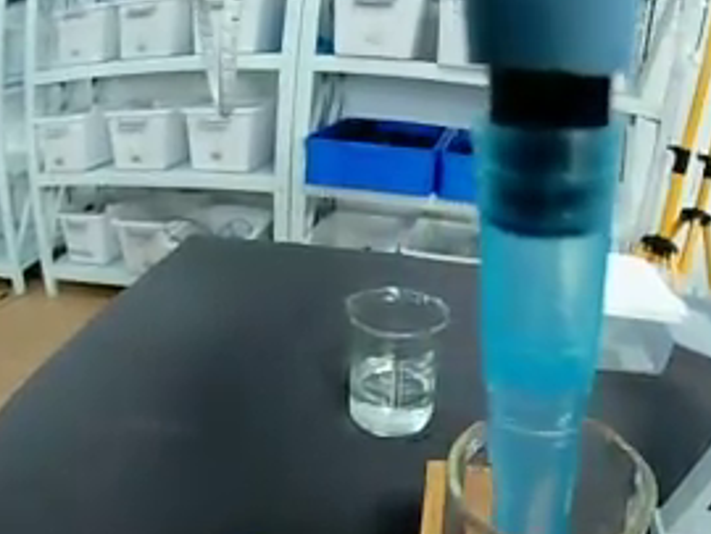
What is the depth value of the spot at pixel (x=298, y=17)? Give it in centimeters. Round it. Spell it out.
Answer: One hundred sixty-five centimetres
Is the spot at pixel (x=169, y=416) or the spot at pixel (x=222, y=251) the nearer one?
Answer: The spot at pixel (x=169, y=416)
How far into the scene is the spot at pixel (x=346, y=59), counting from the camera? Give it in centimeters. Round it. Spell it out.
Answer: One hundred sixty-five centimetres
